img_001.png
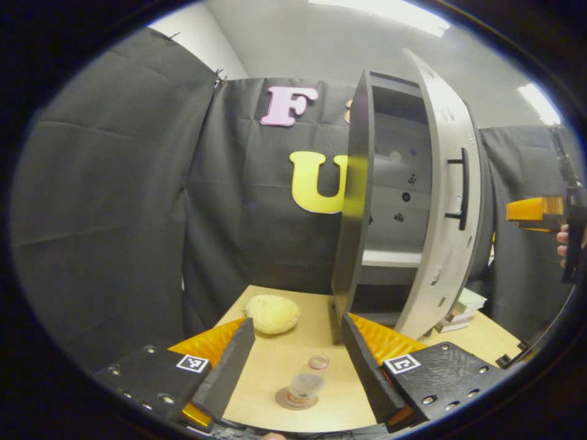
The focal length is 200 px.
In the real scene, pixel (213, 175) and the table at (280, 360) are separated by 883 mm, point to point.
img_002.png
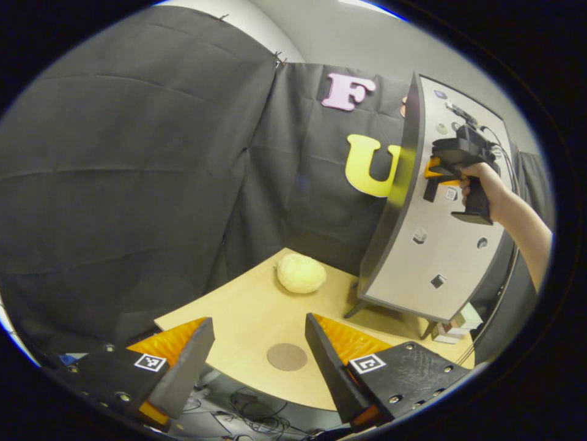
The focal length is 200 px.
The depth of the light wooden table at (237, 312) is 467 mm.
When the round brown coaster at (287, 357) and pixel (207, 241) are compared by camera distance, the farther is pixel (207, 241).
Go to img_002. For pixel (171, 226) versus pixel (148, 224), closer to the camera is pixel (148, 224).
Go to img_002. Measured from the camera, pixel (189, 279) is 898 mm away.
